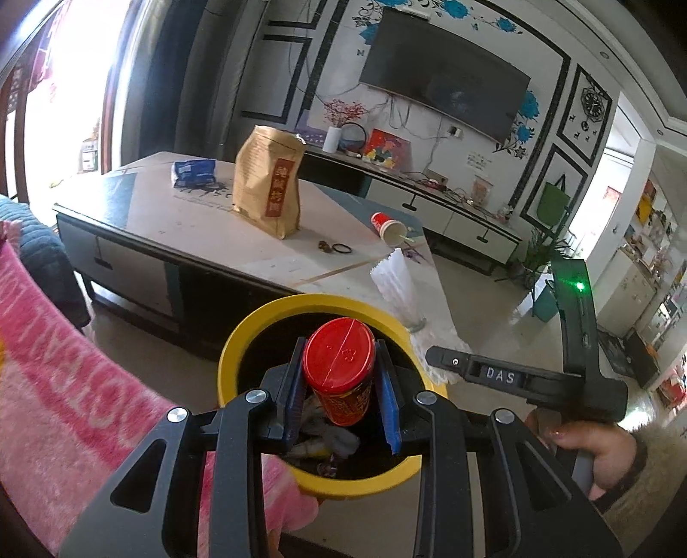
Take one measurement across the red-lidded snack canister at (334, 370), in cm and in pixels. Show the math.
Real size ≈ 2.6 cm
Endpoints: (302, 367), (372, 375)
Apparent size = √((372 − 302)² + (375 − 367)²) = 70 px
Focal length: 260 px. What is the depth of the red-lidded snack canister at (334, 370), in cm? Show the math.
Depth = focal length × real size / apparent size = 260 × 2.6 / 70 = 9.7 cm
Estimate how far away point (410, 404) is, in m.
0.076
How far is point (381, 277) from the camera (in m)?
0.227
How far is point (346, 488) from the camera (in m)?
0.180
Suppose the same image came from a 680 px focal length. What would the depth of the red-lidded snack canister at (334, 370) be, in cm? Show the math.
Depth = focal length × real size / apparent size = 680 × 2.6 / 70 = 25.3 cm
